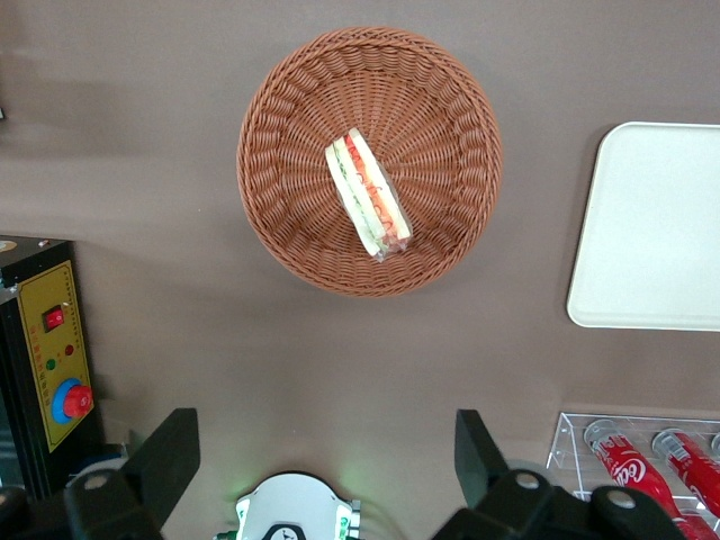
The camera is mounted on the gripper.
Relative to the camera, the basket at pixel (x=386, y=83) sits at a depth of 48.8 centimeters.
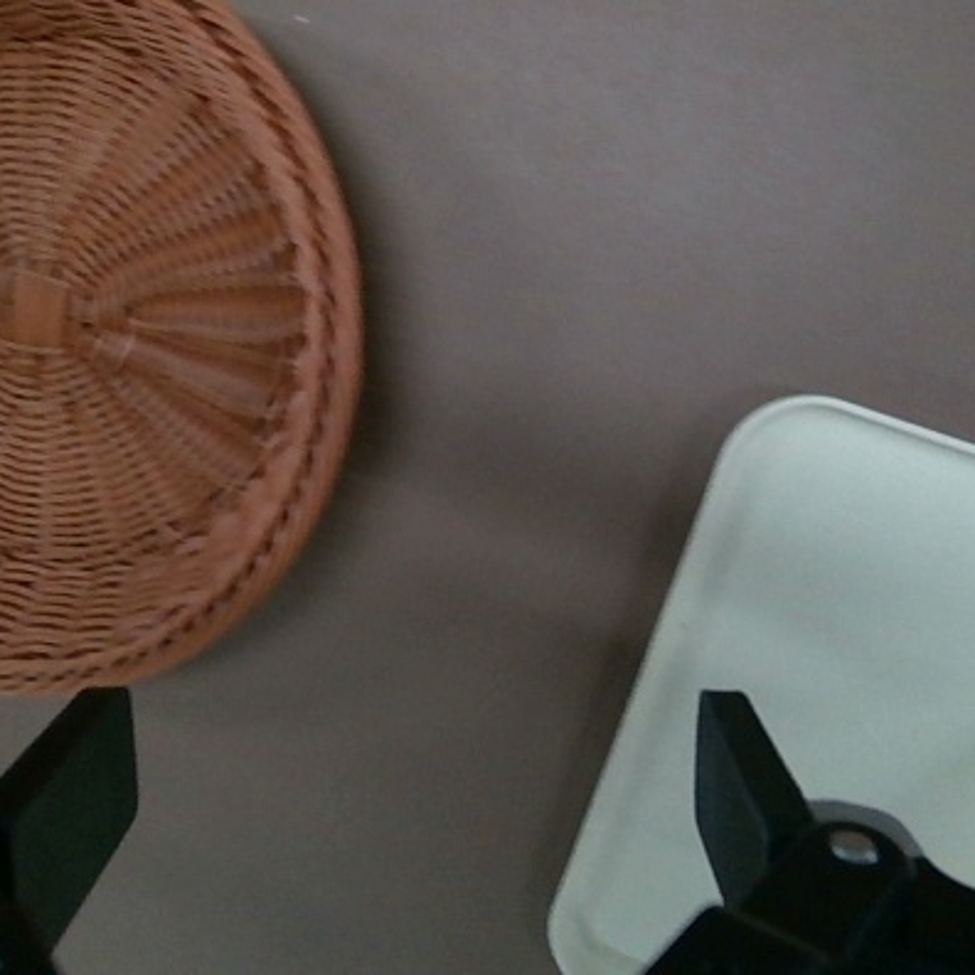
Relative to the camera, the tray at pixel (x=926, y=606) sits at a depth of 35.6 centimeters.
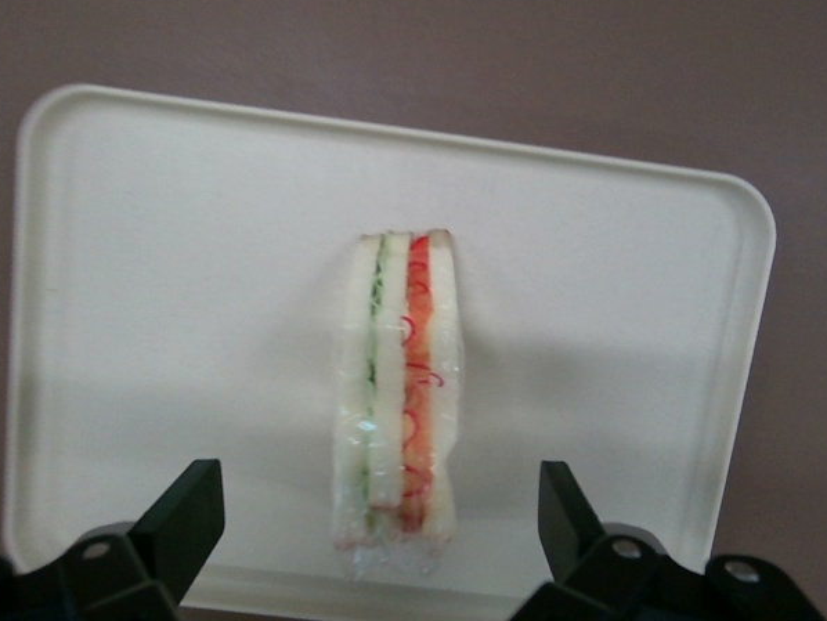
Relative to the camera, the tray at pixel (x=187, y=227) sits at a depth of 27.4 centimeters.
